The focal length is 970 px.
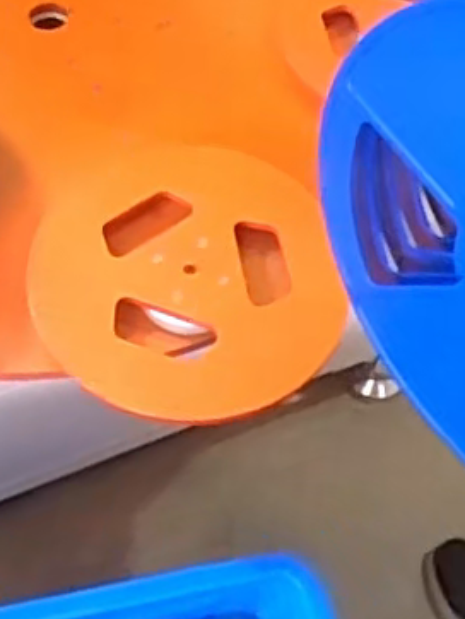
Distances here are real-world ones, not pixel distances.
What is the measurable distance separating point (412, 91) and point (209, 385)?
352 mm

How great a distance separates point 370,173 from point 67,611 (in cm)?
42.9

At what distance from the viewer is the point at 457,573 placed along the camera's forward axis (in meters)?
1.235

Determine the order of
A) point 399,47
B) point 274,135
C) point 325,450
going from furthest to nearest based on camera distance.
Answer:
point 325,450 → point 274,135 → point 399,47

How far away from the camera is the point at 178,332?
33.16 inches

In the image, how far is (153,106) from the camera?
37.13 inches

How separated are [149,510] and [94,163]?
499 millimetres

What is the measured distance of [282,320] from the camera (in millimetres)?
817

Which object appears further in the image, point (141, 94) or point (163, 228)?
point (141, 94)

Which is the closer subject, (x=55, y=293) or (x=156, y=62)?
(x=55, y=293)

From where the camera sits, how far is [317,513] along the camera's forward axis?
1.260 metres

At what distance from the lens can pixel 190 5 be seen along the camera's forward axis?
107.4cm

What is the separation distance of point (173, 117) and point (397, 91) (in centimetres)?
44.0

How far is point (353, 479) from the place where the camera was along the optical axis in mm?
1257

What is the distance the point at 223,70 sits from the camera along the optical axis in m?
0.981

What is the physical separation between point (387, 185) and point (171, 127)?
0.338 m

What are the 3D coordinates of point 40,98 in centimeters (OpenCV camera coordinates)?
(-20.0, -21.8, 98.5)

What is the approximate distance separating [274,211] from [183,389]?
0.189 metres

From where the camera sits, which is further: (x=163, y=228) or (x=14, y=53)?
(x=14, y=53)

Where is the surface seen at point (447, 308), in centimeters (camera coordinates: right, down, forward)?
(12.8, -0.1, 58.9)

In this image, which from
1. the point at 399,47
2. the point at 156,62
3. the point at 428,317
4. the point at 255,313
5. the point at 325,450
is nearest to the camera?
the point at 399,47

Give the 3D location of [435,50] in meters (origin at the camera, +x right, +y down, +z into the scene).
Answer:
(0.103, -0.131, 0.484)

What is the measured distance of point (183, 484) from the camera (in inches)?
48.72
